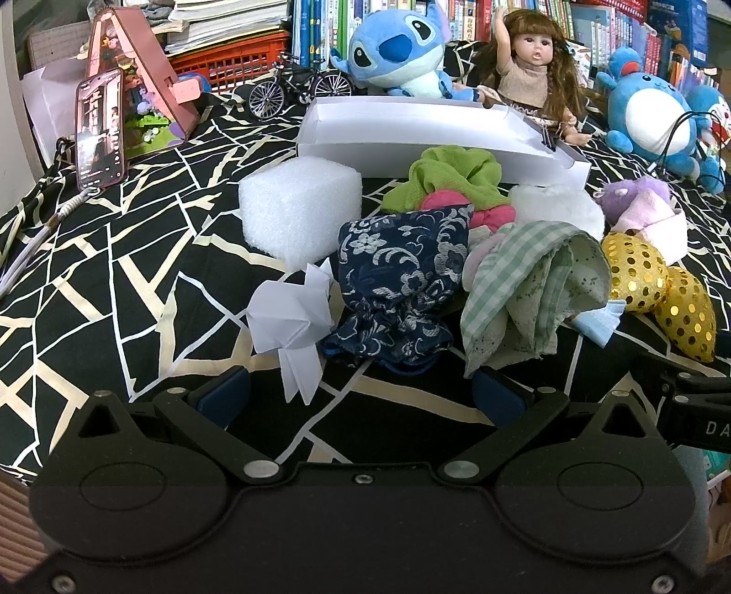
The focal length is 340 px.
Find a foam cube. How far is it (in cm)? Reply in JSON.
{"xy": [302, 210], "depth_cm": 18.6}
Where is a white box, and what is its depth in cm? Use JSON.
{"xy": [439, 133], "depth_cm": 39.9}
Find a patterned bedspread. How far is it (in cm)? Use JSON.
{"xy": [114, 283], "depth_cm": 19.8}
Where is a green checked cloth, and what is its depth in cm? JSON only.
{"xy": [535, 288], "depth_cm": 10.6}
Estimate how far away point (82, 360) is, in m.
0.149
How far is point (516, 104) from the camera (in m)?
0.489
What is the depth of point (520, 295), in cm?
11.0
